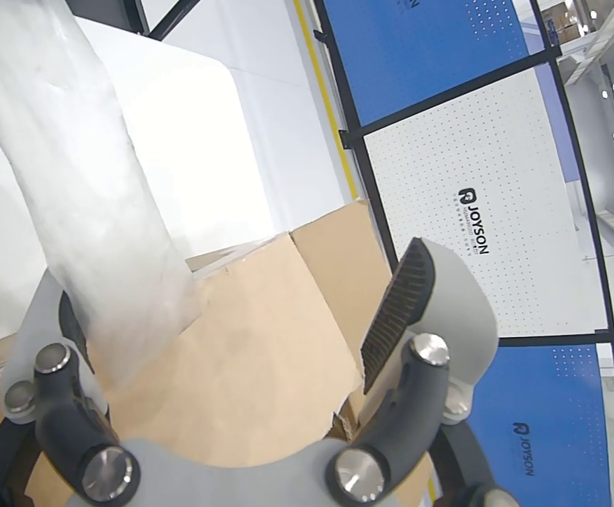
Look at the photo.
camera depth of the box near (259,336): 20 cm
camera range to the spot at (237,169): 45 cm
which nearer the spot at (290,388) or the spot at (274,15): The spot at (290,388)
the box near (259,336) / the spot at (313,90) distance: 209 cm
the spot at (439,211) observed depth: 223 cm
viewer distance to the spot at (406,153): 223 cm
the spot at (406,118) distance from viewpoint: 217 cm
